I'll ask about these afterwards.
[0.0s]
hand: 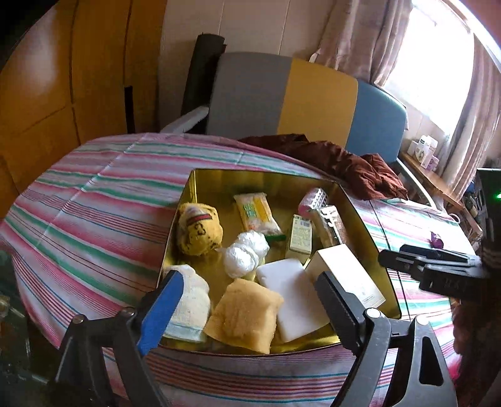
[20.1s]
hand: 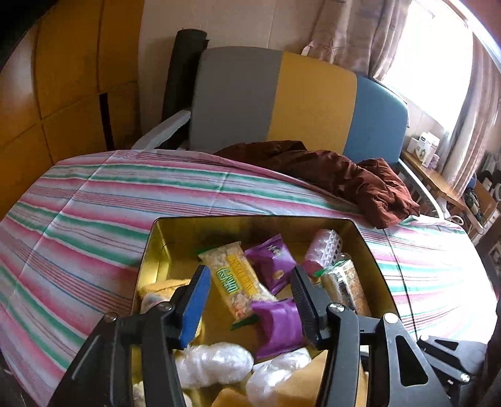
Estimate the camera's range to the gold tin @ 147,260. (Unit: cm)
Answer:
18.4
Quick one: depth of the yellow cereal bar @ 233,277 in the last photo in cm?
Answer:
20.9
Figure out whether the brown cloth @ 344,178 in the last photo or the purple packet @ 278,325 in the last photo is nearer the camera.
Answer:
purple packet
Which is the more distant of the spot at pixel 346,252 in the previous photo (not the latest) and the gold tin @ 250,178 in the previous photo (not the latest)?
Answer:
gold tin @ 250,178 in the previous photo (not the latest)
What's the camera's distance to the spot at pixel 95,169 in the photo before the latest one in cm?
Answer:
37.1
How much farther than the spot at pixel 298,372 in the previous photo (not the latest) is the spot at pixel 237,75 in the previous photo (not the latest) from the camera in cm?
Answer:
63.5
